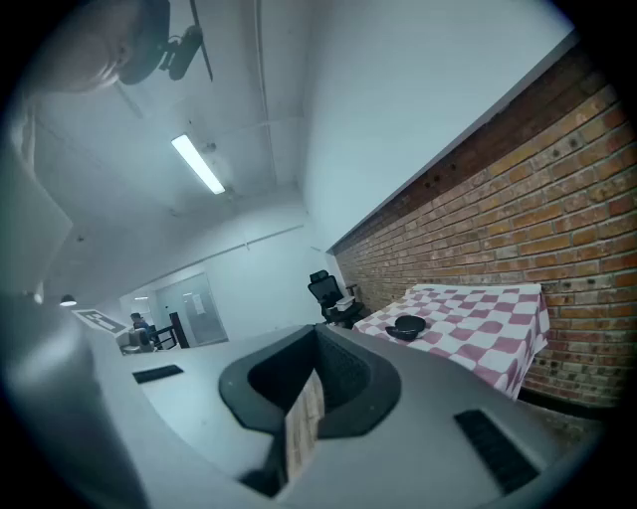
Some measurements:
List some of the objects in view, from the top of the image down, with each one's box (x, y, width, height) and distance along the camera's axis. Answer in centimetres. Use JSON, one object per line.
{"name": "black office chair", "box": [308, 270, 55, 59], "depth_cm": 247.3}
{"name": "black bowl", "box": [394, 315, 32, 19], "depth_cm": 59.4}

